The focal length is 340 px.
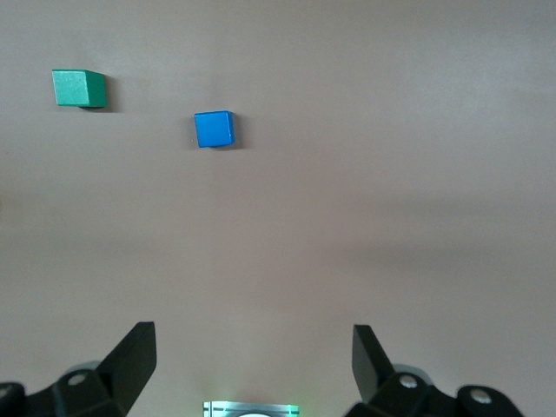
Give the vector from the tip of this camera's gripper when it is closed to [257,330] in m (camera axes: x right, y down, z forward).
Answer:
(-0.032, 0.169, 0.473)

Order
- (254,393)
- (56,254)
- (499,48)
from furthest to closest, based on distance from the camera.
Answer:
(254,393) > (56,254) > (499,48)

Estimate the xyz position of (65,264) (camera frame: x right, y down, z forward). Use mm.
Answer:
(-388, 99, 602)

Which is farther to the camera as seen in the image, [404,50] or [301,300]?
[301,300]

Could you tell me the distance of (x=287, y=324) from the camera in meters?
0.634

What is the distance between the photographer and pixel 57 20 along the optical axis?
0.501 meters

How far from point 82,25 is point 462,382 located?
927 millimetres

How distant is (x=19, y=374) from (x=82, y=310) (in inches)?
8.03

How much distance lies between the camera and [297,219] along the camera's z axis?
580 mm

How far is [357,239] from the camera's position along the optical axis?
1.934 feet

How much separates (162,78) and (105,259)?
13.02 inches

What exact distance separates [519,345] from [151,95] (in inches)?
31.85

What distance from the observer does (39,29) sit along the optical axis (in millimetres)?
504

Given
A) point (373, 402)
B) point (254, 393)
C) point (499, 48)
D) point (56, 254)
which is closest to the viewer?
point (373, 402)

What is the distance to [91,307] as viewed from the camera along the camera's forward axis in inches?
24.60

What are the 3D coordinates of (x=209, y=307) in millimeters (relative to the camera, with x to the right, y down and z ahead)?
(-131, 181, 625)

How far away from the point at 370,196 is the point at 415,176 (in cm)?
8.1

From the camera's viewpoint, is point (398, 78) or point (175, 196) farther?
point (175, 196)

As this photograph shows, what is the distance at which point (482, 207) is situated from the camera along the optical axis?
57.4 cm

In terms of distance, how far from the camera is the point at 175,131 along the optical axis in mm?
543

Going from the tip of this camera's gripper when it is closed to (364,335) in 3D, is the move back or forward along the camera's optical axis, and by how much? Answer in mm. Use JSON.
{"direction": "back", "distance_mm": 29}

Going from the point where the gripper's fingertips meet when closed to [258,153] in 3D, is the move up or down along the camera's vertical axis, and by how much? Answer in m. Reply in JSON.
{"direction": "up", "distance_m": 0.152}

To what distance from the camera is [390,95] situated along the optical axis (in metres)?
0.527

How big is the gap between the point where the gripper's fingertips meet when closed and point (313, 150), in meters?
0.422

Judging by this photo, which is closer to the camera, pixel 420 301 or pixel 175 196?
pixel 175 196

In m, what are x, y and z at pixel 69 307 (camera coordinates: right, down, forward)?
(-0.395, 0.184, 0.625)

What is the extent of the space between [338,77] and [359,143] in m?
0.108
